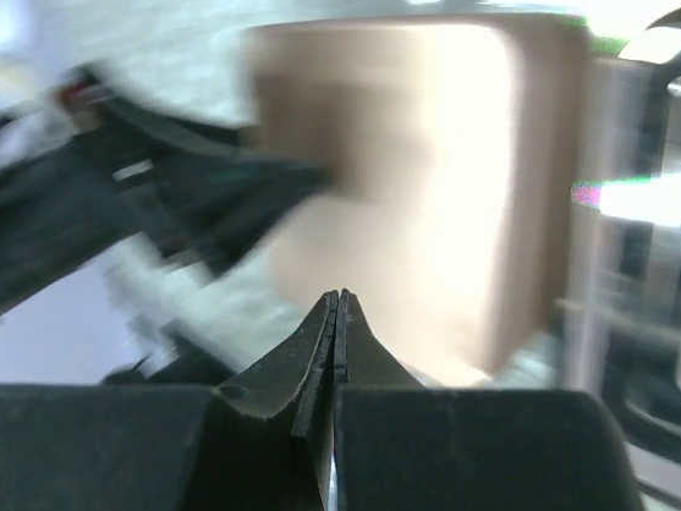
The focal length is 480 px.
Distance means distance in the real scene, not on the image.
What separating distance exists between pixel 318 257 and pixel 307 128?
8.1cm

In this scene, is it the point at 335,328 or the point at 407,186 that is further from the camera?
the point at 407,186

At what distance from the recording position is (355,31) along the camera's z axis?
22.6cm

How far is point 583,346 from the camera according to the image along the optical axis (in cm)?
26.8

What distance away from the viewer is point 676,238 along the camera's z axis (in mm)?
216

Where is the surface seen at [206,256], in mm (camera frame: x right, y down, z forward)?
(-64, 0, 232)

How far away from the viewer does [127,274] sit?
81.4 cm

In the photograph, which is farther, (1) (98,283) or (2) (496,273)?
(1) (98,283)

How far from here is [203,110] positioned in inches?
18.71

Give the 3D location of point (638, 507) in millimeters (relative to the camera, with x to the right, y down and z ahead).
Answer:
(19, 16, 30)

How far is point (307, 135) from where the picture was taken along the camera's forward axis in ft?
0.90

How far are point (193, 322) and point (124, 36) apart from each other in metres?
0.37

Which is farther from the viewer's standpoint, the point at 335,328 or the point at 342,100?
the point at 342,100

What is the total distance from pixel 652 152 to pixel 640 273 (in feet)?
0.20

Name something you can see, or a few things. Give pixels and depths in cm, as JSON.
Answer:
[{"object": "box", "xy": [408, 172], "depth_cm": 23.2}]

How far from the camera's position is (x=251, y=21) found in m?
0.38

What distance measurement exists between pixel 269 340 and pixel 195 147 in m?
0.35

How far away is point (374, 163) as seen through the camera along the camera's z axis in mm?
245
